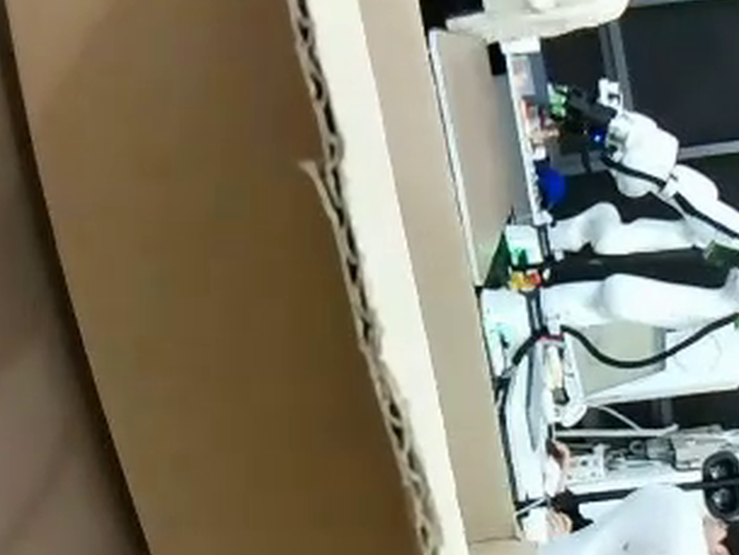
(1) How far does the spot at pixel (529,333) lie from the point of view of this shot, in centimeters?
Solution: About 217.8 cm from the camera.
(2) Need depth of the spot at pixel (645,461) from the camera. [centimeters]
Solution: Its depth is about 561.9 cm.
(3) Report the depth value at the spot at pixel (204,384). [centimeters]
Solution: Looks like 22.0 cm.
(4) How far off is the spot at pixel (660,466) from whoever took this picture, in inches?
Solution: Its depth is about 214.9 in.
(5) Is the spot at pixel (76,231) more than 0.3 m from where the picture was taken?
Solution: nope
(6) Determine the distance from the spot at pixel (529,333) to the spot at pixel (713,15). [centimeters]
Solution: Just about 327.1 cm.
